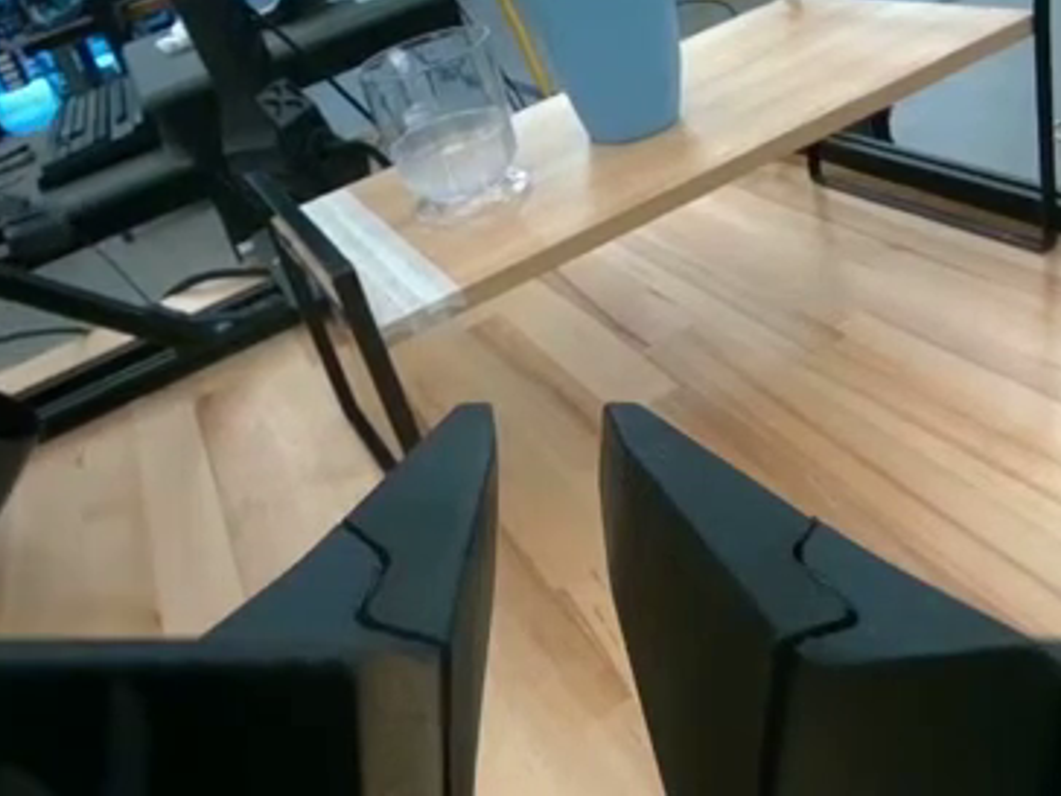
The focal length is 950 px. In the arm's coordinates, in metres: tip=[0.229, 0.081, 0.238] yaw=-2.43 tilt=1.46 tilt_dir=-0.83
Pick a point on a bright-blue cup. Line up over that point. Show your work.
Bright-blue cup: at (607, 24)
Where the gripper would land: below the image
Offset right in the image ≈ 0.045 m
Offset up in the image ≈ 0.402 m
Image right, in the arm's axes = (cos(yaw), sin(yaw)) = (cos(-2.43), sin(-2.43)) = (-0.757, -0.653)
Image up, in the arm's axes = (-sin(yaw), cos(yaw)) = (0.653, -0.757)
Move = offset right · image right + offset up · image up = 0.045 · (-0.757, -0.653) + 0.402 · (0.653, -0.757) = (0.228, -0.334) m
New position = tip + move = (0.229, 0.081) + (0.228, -0.334) = (0.457, -0.253) m
Length of the move = √(0.228² + (-0.334)²) = 0.404 m
Lined up before moving (within 0.02 m)? 0.404 ≥ 0.02, so no
